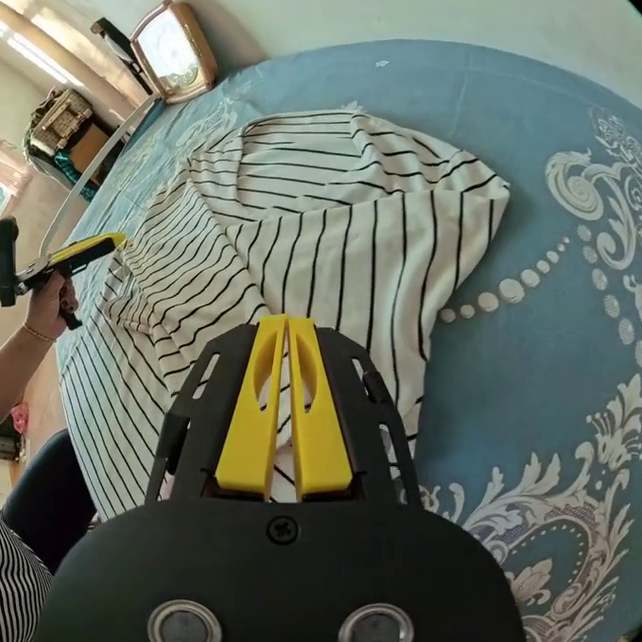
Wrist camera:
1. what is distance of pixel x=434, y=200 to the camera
About 209 mm.
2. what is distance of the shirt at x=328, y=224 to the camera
About 247 mm.
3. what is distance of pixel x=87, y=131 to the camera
About 1311 mm.
